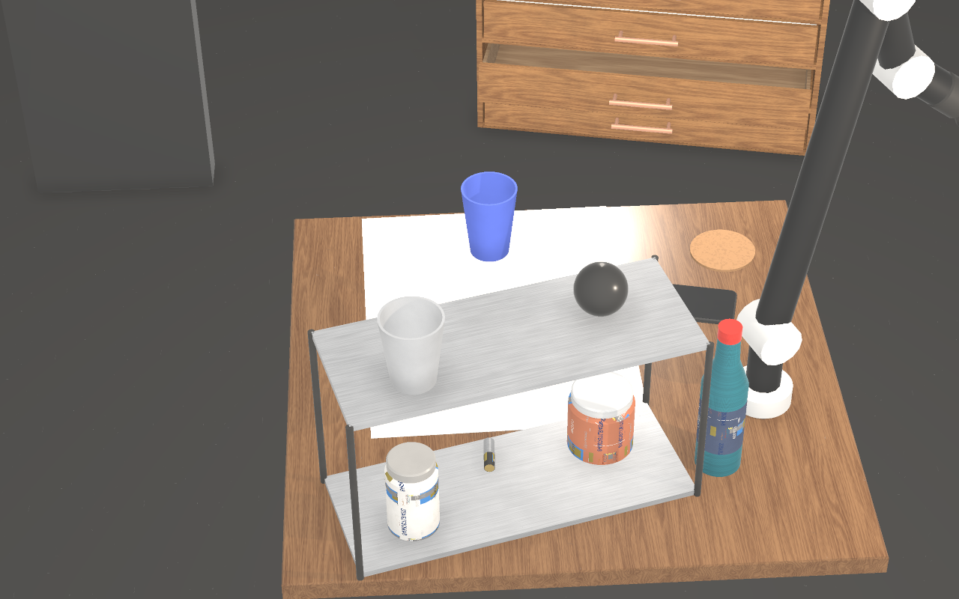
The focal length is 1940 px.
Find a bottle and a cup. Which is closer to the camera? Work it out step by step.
Bottle: at (725, 403), depth ≈ 242.8 cm
Cup: at (489, 213), depth ≈ 278.6 cm
Comparison: 242.8 < 278.6
Closer to the camera: bottle
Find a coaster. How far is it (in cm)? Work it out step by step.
Location: (722, 250)
Edges: (690, 250), (754, 250)
Apparent size = 754 - 690 = 64 px
True size ≈ 9.5 cm
Depth = focal length × true size / apparent size = 1940 × 9.5 / 64 = 288.0 cm
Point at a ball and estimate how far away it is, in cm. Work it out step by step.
Location: (600, 289)
Edges: (581, 270), (620, 308)
Apparent size = √((620 - 581)² + (308 - 270)²) = 54 px
True size ≈ 6.6 cm
Depth = focal length × true size / apparent size = 1940 × 6.6 / 54 = 237.1 cm
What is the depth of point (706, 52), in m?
4.272
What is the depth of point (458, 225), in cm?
292.3
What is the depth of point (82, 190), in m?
4.333
